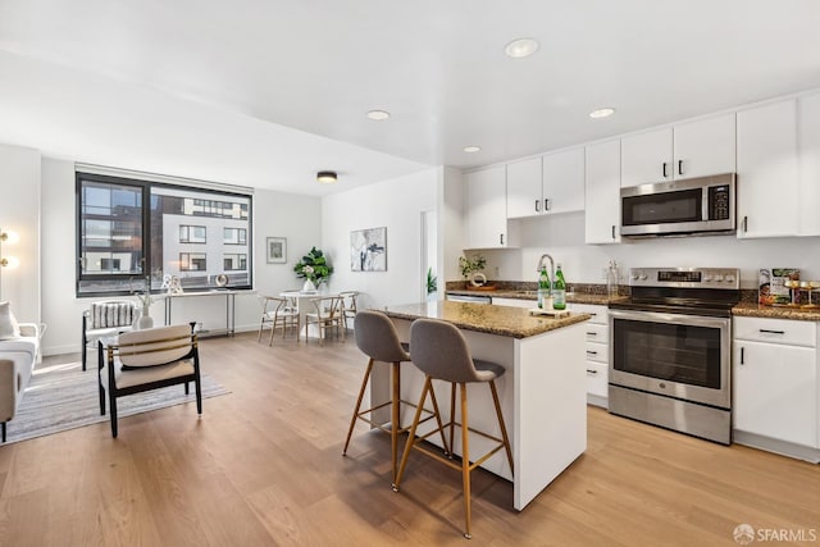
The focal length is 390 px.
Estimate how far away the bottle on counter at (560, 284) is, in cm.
231.8
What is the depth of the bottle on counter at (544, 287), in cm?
234.4
